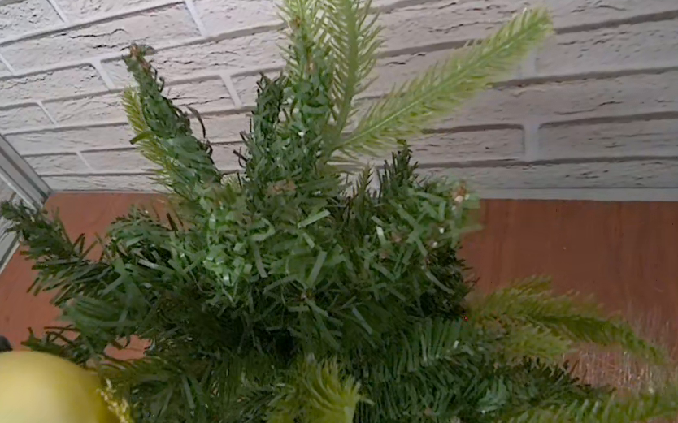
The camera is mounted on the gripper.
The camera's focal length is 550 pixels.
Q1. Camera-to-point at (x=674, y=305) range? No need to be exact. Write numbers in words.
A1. Four hundred seventy-three millimetres

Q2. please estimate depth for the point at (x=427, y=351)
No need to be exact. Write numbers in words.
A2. Two hundred forty-five millimetres

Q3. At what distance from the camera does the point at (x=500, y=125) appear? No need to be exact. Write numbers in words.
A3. Five hundred fifty-seven millimetres

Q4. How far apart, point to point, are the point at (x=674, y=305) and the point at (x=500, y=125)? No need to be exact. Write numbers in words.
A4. Two hundred two millimetres

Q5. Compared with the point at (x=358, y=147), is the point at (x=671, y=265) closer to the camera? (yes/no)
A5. No

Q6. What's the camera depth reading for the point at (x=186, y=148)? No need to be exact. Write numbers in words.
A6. One hundred ninety-one millimetres

